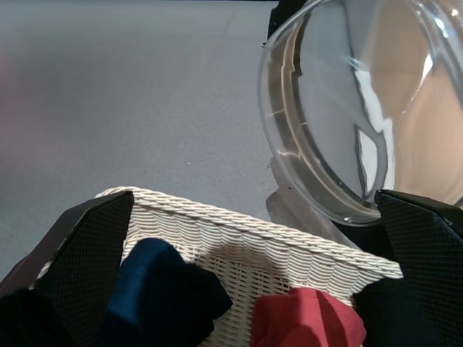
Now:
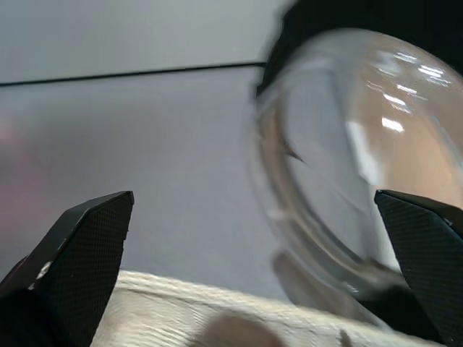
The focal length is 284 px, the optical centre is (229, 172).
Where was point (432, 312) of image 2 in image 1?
on the gripper
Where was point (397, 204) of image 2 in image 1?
on the gripper
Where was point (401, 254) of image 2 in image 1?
on the gripper
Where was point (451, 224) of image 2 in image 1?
on the gripper
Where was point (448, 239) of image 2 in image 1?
on the gripper
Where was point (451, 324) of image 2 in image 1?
on the gripper
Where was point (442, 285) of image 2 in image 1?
on the gripper
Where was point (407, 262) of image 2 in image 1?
on the gripper
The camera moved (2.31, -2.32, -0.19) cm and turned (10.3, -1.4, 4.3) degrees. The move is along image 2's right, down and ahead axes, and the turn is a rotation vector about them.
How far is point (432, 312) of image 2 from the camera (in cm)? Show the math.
Same point in image 1: it moves with the camera, so can't triangulate
Depth ≈ 7.5 cm
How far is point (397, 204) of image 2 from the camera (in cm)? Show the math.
Same point in image 1: it moves with the camera, so can't triangulate
Depth ≈ 8.7 cm
